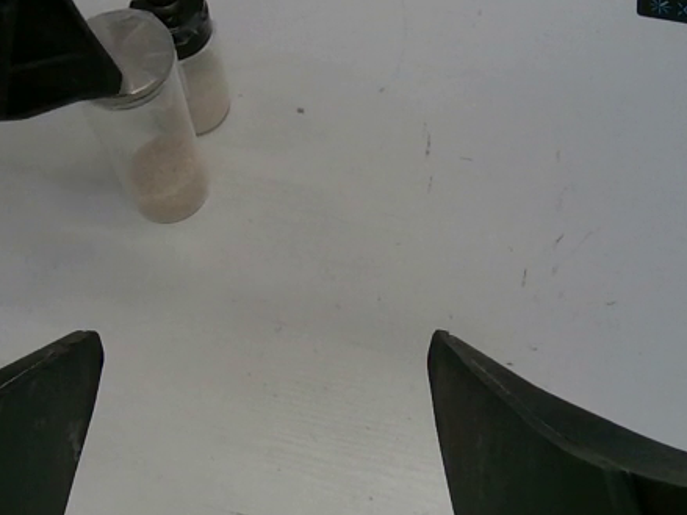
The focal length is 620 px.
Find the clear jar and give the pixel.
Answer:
(151, 129)

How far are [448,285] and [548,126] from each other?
0.574 feet

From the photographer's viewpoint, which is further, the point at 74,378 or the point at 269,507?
the point at 269,507

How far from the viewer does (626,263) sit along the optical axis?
48.0 cm

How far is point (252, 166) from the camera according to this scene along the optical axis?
1.651ft

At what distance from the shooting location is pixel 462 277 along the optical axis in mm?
469

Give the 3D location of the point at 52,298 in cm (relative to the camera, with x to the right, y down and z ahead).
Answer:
(-22.0, 3.1, 44.5)

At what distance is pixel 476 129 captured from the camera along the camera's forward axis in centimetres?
53.0

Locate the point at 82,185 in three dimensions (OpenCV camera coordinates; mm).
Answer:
(-215, -59, 488)

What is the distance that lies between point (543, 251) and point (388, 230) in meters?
0.12

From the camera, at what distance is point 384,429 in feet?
1.36

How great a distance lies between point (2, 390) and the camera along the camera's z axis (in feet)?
0.32

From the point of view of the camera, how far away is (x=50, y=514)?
11.5 centimetres

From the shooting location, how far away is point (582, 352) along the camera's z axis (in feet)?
1.47

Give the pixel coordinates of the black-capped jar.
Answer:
(179,27)

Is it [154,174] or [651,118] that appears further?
[651,118]

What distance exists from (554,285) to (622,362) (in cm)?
7.0

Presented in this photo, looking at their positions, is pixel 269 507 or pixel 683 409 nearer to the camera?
pixel 269 507

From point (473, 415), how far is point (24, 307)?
1.373ft
